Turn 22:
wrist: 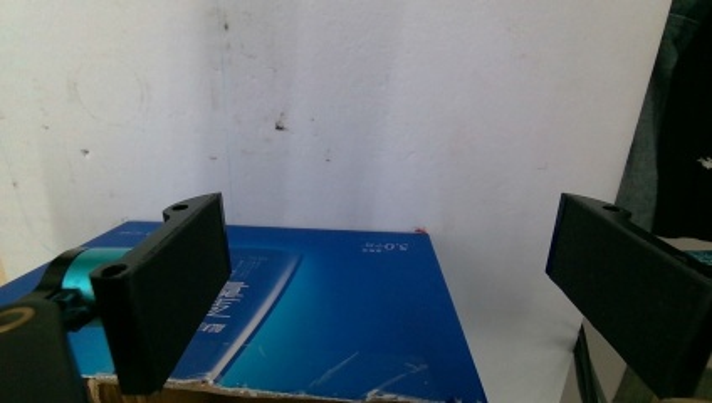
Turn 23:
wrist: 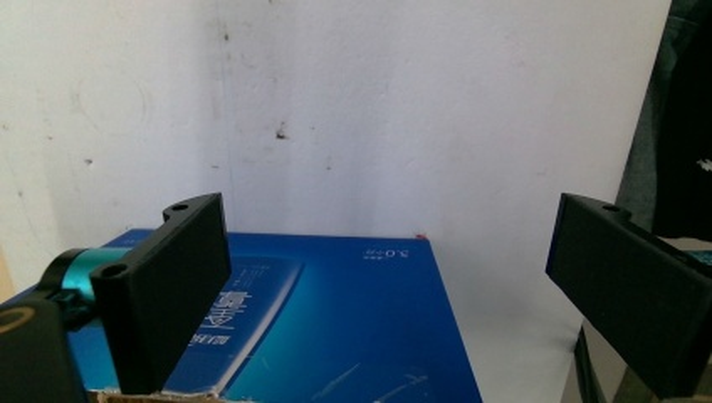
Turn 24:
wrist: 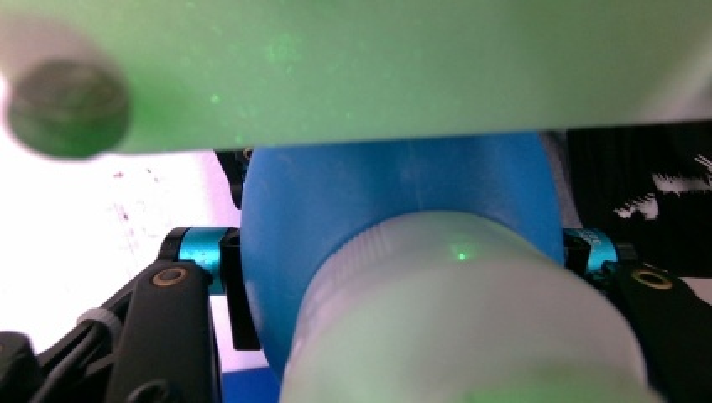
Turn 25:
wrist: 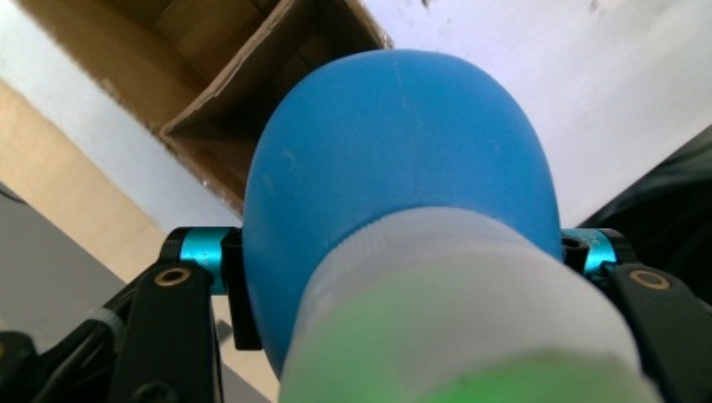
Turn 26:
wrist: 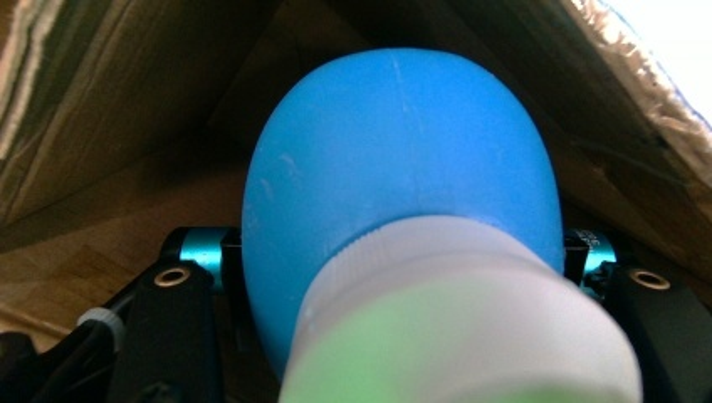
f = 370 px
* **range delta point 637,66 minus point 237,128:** -0.155 metres
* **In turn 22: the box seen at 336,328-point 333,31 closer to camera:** The box seen at 336,328
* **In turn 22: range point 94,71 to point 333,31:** 0.176 metres
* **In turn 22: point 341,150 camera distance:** 0.275 metres
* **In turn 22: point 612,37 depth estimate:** 0.245 metres
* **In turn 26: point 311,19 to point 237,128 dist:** 0.072 metres
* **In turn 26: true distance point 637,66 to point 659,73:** 0.004 metres
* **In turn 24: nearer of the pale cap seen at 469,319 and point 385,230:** The pale cap seen at 469,319
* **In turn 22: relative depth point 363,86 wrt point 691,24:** -0.072 metres
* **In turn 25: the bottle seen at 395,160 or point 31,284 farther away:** Point 31,284
